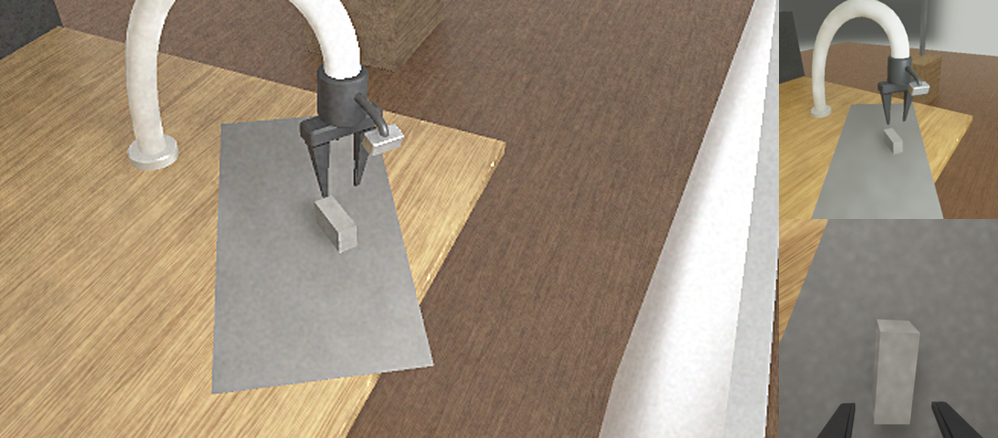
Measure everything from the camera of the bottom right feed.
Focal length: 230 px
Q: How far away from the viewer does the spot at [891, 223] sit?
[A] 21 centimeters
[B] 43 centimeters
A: A
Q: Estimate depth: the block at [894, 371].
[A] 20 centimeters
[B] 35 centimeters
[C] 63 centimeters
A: A
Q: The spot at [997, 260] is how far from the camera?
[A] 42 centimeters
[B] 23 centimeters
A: B
